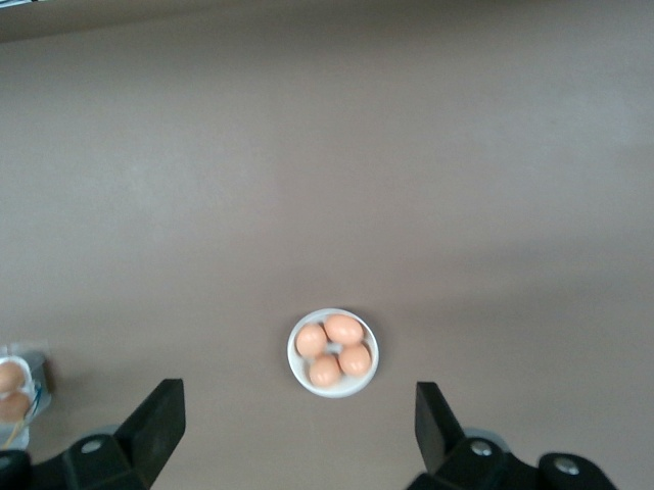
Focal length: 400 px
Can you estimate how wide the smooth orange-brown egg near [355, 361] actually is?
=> 4.0 cm
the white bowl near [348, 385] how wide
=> 12.3 cm
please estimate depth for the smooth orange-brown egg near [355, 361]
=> 51.8 cm
